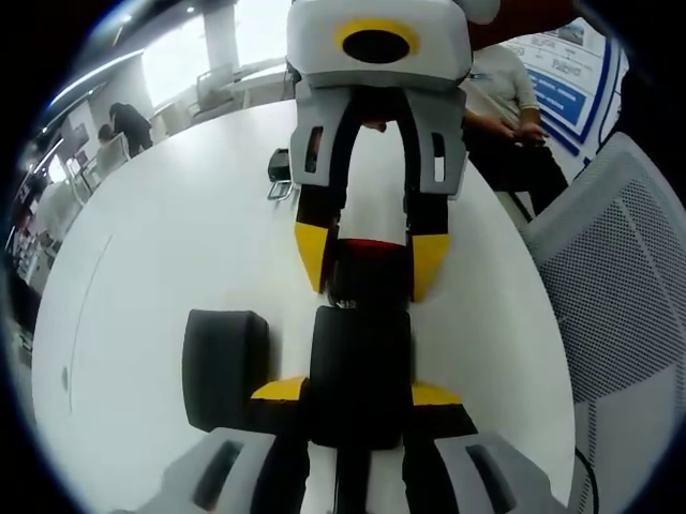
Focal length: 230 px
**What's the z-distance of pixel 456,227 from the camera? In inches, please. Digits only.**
7.5

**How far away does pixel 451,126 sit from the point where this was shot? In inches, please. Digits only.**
3.7

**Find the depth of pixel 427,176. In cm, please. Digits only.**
11.0

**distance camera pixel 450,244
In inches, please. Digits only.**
7.1

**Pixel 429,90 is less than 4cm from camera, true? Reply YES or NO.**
NO

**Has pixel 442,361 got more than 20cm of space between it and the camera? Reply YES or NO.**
NO

